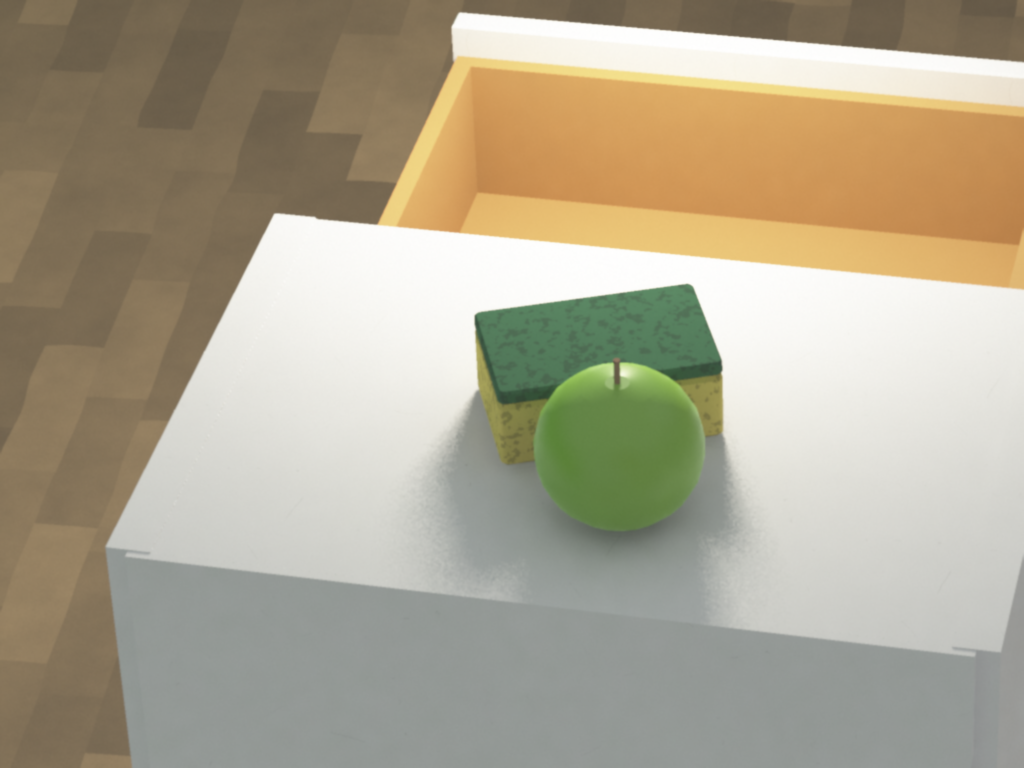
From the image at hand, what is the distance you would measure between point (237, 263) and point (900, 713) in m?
1.24

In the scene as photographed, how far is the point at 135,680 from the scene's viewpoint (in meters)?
1.63

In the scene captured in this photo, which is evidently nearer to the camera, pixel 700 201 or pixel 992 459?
pixel 992 459

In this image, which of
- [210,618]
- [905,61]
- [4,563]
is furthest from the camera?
[4,563]

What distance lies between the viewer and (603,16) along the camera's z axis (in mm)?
2953

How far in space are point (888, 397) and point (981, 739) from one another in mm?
162

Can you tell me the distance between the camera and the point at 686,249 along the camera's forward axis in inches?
75.71

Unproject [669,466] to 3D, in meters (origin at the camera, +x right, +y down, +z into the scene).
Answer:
(0.057, 0.030, 1.559)

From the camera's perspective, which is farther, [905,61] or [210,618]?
[905,61]

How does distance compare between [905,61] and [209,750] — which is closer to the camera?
[209,750]

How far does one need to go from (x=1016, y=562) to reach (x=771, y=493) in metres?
0.10

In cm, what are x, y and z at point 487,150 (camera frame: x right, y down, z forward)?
(-1.1, -10.6, 195.3)

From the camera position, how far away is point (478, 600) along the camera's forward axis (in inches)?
61.48

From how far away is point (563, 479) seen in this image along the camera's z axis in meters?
1.56

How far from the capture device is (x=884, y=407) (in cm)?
164.6

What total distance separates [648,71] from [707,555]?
397mm

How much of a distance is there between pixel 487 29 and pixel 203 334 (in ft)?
2.52

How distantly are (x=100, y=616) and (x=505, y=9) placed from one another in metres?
0.69

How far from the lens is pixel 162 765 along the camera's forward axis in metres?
1.65

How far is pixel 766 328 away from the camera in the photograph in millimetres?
1692

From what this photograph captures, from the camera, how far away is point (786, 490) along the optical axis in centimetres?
160.6

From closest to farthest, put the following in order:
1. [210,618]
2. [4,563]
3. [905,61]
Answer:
[210,618], [905,61], [4,563]

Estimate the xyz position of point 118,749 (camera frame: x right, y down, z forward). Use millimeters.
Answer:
(-215, 199, 2343)
